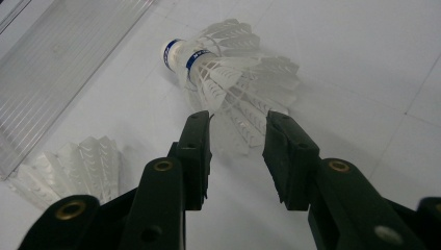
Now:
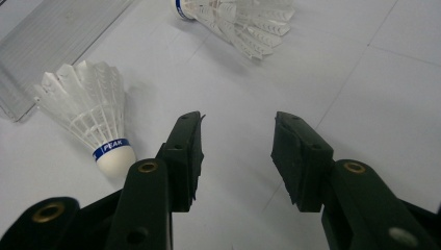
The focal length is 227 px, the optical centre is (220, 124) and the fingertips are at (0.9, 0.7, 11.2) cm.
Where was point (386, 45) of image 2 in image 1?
[426, 116]
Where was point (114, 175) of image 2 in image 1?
out of view
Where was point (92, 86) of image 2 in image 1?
[78, 172]
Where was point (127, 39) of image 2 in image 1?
[119, 83]
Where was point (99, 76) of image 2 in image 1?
[86, 157]
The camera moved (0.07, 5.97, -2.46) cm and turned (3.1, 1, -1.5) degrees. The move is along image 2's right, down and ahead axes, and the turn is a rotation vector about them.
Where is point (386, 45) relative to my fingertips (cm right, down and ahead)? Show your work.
Same point in image 1: (426, 116)
Lens distortion: small
Without the rotation = (426, 116) rotated by (-3.1, -1, 1.5) degrees = (419, 134)
Parallax in y = 134 - 45 = 89 px
Pixels from centre = 134 - 124 = 10 px
Depth = (focal length * move down - pixels from centre * move ahead) / parallax = (227 * 5.97 - 10 * (-2.46)) / 89 = (1355.19 - (-24.6)) / 89 = 1379.79 / 89 = 15.5 cm
Right of the camera ~ 11.5 cm
Down from the camera ~ -5.5 cm
Offset = (right, down, depth) - fingertips = (11.5, -5.5, 15.5) - (0.9, 0.7, 11.2) = (10.6, -6.2, 4.3) cm
Between the fingers? no
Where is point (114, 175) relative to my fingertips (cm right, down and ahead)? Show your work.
Same point in image 1: out of view, so can't triangulate
Depth by eye ~ 15.6 cm
Right of the camera = (x - centre x) * depth / focal length = (114 - 220) * 15.6 / 227 = -7.3 cm
Down from the camera = (y - centre y) * depth / focal length = (175 - 124) * 15.6 / 227 = 3.5 cm
Offset = (right, down, depth) - fingertips = (-7.3, 3.5, 15.6) - (0.9, 0.7, 11.2) = (-8.2, 2.8, 4.4) cm
Between the fingers? no
